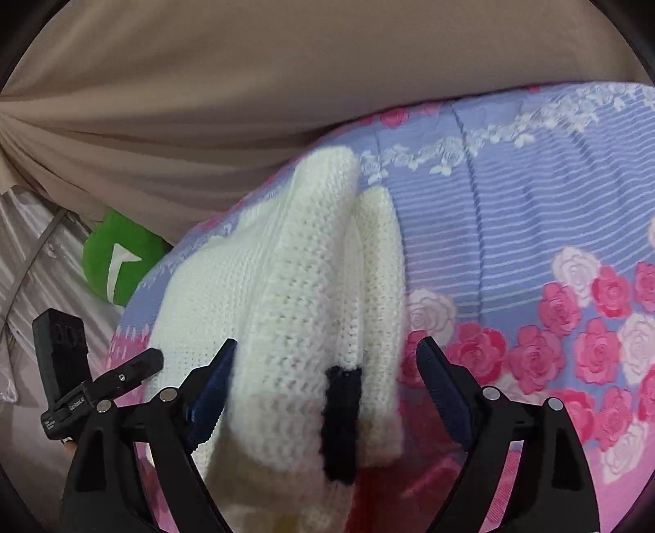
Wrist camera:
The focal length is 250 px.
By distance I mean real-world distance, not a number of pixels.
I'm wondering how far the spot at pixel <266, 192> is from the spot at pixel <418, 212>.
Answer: ~0.21 m
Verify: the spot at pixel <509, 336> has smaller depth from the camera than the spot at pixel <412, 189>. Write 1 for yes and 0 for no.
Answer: 1
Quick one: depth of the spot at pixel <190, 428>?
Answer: ~0.06 m
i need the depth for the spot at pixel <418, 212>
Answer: ~0.17 m
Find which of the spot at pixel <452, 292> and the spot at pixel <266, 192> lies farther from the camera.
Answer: the spot at pixel <266, 192>
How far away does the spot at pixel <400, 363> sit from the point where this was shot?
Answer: ~0.12 m
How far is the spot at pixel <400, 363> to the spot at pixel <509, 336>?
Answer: ~0.06 m
